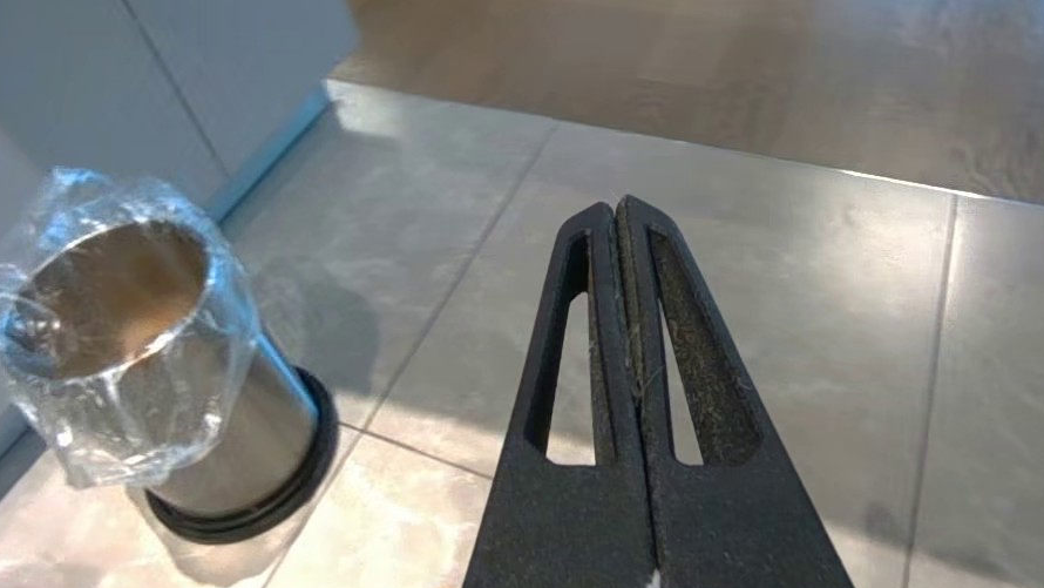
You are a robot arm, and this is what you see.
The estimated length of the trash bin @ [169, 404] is 396 mm.
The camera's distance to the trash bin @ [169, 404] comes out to 629 mm.
